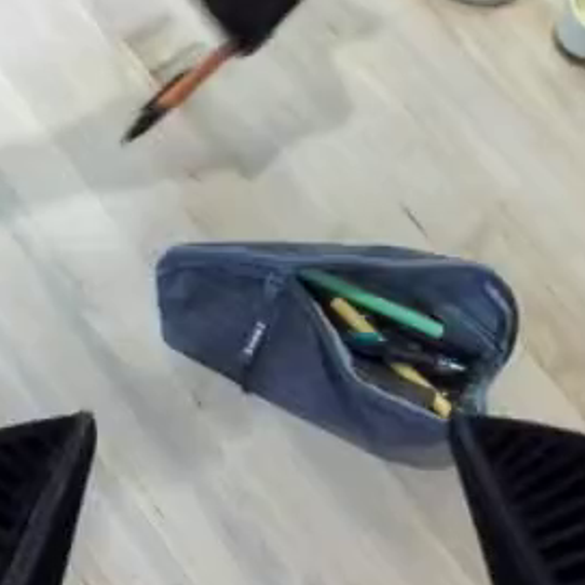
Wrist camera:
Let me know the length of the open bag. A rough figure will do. 23cm
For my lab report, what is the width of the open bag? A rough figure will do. 12cm
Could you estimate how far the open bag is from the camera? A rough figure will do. 49cm
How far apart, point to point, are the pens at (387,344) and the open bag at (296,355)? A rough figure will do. 6cm
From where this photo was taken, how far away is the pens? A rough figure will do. 50cm
